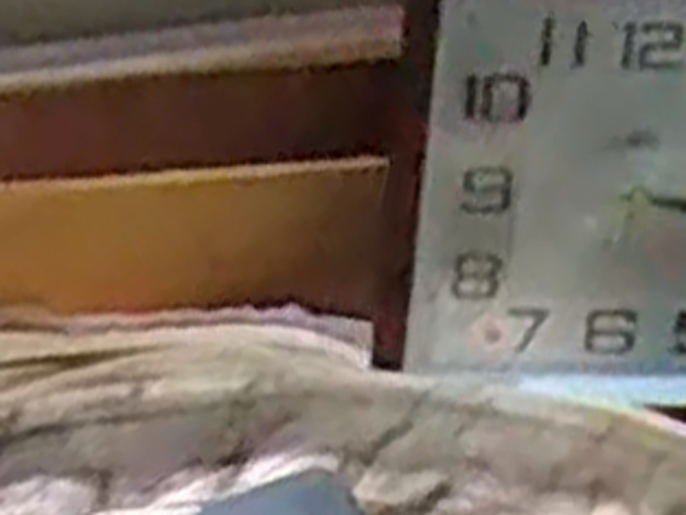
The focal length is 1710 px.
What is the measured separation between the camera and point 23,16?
1.328 metres

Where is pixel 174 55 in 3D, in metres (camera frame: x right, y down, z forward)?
(-0.103, -0.123, 1.039)

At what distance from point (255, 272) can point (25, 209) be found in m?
0.155

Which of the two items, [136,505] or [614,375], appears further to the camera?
[614,375]

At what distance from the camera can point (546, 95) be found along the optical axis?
3.465 feet

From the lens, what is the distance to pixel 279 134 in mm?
1066

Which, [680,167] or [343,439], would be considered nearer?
[343,439]

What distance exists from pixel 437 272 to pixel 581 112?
131mm

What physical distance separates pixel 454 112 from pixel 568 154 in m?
0.083

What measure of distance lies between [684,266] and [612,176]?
0.255ft

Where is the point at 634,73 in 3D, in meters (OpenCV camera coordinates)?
(0.177, -0.112, 1.064)

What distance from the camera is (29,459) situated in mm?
1012

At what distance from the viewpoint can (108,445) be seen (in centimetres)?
101.5

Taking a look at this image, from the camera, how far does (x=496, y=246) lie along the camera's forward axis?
1076 mm

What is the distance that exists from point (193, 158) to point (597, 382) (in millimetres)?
295

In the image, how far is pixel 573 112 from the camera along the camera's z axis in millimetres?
1062

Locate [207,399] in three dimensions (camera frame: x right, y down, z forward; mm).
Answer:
(-80, 84, 1009)

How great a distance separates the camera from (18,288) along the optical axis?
1080mm

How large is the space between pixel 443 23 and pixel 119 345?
277 mm

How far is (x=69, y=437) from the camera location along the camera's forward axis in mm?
1016
